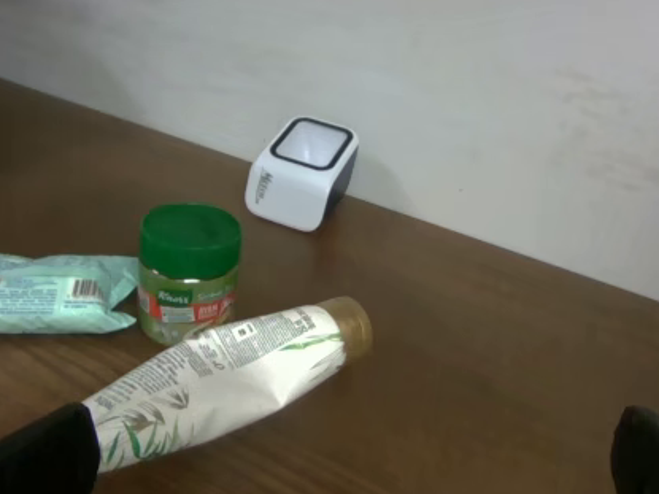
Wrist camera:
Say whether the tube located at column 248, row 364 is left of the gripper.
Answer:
Yes
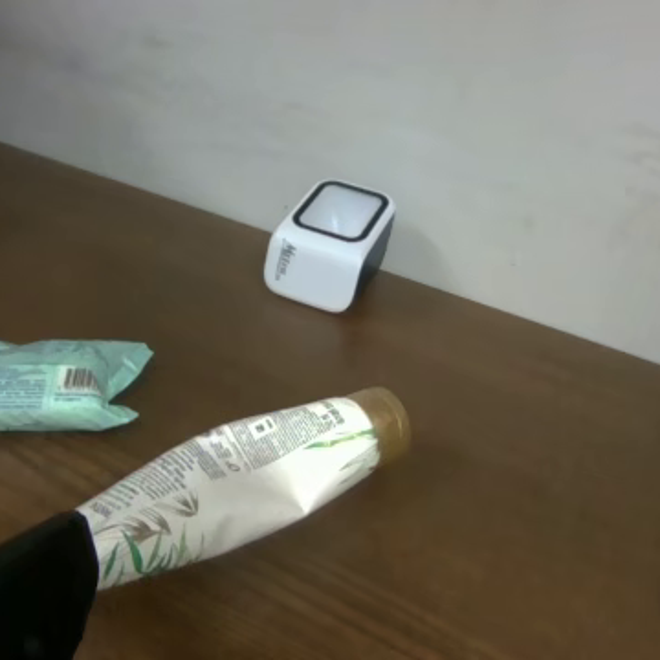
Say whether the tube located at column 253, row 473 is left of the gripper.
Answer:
Yes
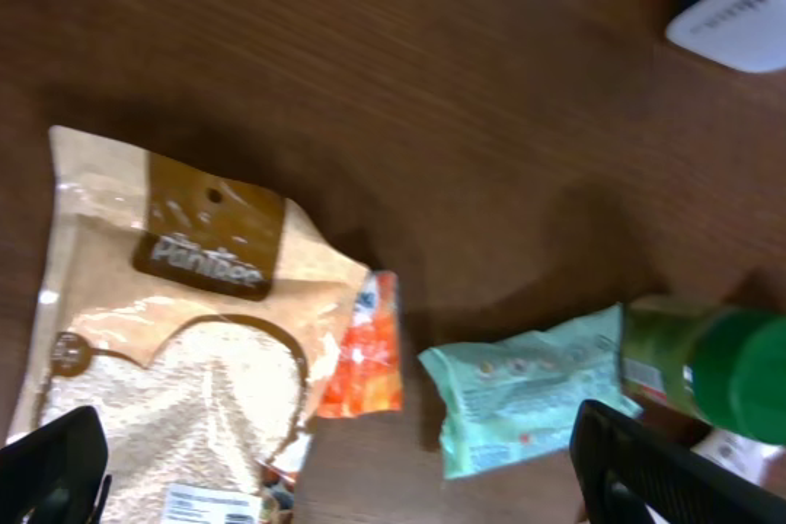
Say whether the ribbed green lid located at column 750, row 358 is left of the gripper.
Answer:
No
